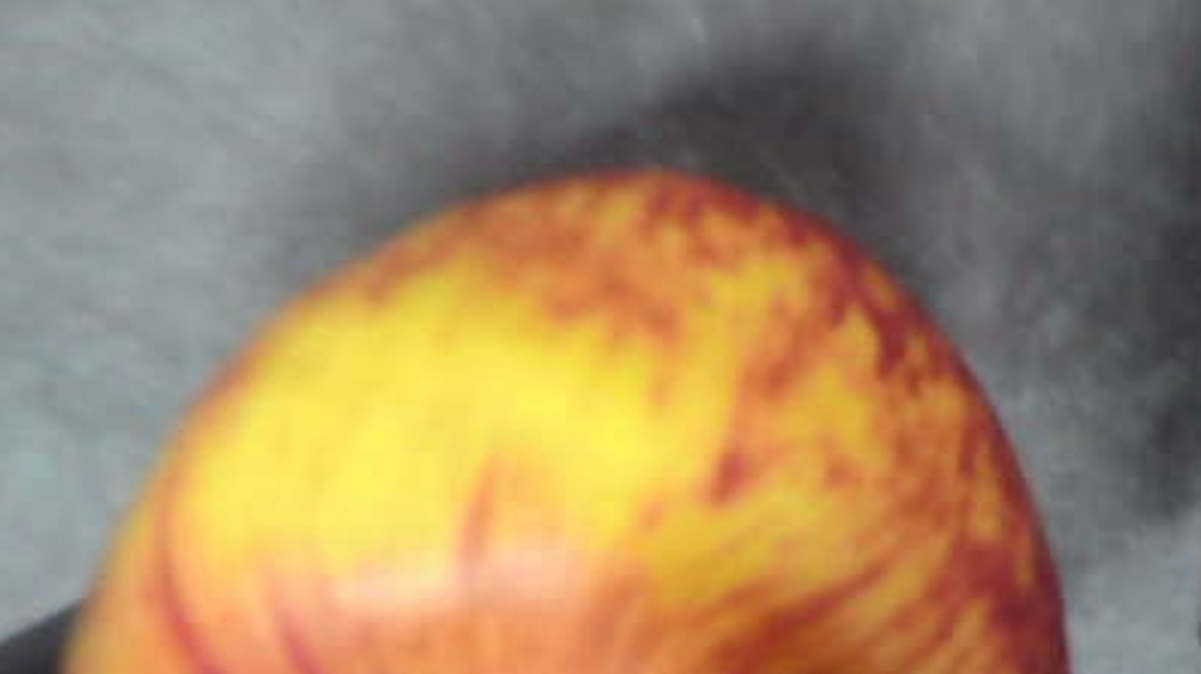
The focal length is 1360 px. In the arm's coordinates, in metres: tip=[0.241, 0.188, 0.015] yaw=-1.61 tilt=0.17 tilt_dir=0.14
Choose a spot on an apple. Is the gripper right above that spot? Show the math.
Apple: pixel (561, 584)
Going straight down, the gripper lands at: (733, 567)
Gap right in the picture ≈ -0.009 m
Gap up in the picture ≈ 0.023 m
Picture right, in the arm's axes = (cos(yaw), sin(yaw)) = (cos(-1.61), sin(-1.61)) = (-0.039, -0.999)
Picture up, in the arm's axes = (-sin(yaw), cos(yaw)) = (0.999, -0.039)
Move = gap right × picture right + gap up × picture up = -0.009 × (-0.039, -0.999) + 0.023 × (0.999, -0.039) = (0.023, 0.008) m
Target = tip + move = (0.241, 0.188) + (0.023, 0.008) = (0.264, 0.196) m
Length of the move = √(0.023² + 0.008²) = 0.024 m
Lined up (within 0.02 m)? 0.024 ≥ 0.02, so no
